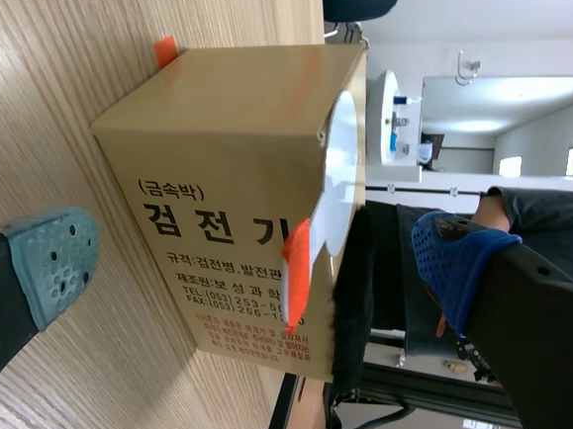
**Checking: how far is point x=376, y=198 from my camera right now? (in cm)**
189.5 cm.

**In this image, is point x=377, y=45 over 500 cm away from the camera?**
No.

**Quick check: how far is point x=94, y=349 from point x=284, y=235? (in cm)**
10.5 cm.

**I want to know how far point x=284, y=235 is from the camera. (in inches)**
6.6 in.

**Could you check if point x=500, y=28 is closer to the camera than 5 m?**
Yes.

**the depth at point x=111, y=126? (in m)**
0.161 m.

